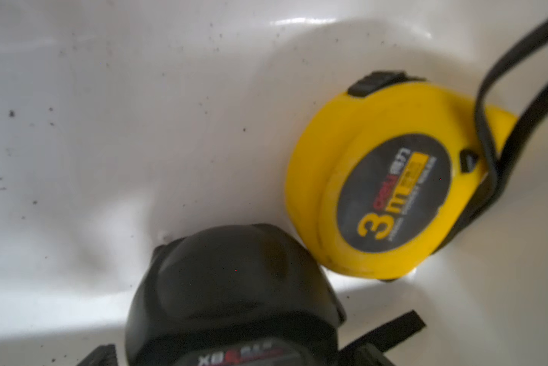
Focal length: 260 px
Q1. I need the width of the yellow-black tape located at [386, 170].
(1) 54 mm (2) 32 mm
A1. (1)

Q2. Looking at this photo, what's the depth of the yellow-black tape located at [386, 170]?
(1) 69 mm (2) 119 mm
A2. (1)

